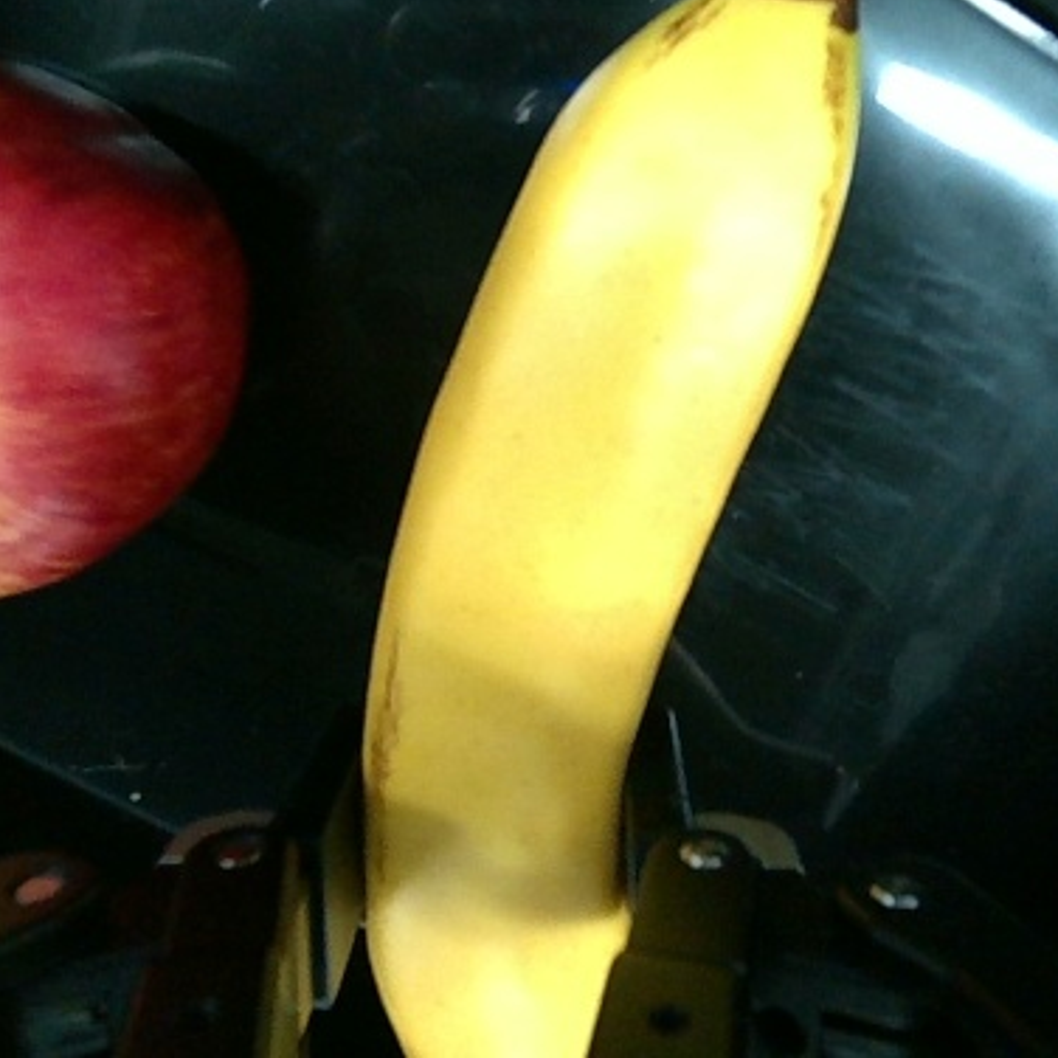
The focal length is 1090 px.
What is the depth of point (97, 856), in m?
0.21
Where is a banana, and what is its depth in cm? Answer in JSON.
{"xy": [665, 240], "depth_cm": 11.1}
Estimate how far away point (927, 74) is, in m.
0.17
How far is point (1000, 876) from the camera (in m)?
0.22
